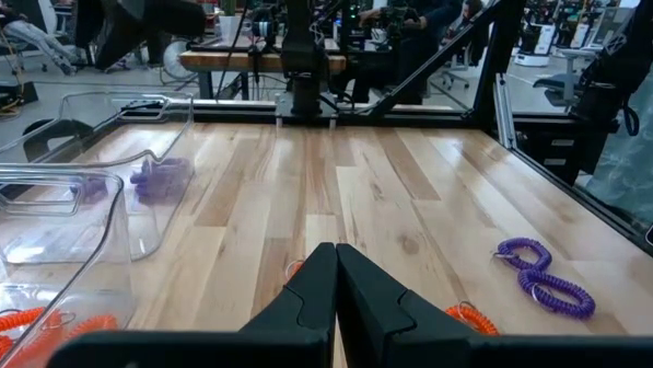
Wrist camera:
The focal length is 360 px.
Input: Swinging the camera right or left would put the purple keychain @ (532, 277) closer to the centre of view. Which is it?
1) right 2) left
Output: 1
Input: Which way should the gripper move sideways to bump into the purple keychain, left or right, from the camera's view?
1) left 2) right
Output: 2
